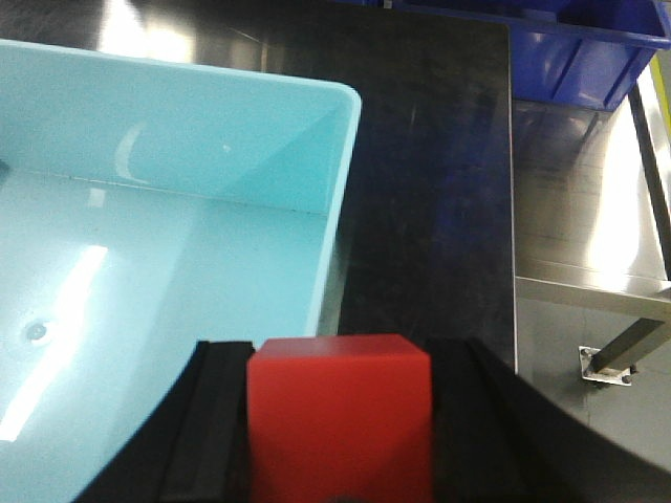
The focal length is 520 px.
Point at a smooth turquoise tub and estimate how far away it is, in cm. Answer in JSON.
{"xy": [171, 193], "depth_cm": 34.8}
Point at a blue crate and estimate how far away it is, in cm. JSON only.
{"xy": [581, 52], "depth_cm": 95.6}
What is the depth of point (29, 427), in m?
0.266
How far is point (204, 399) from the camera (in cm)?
9.2
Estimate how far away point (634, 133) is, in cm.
102.4
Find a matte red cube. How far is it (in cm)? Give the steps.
Location: (339, 411)
Endpoints: (249, 419), (430, 419)
Span in pixels = 430 - 249 = 181 px
Physical span ~ 3.3 cm
Distance from the camera = focal length * physical span / span in pixels = 520 * 3.3 / 181 = 9.5 cm
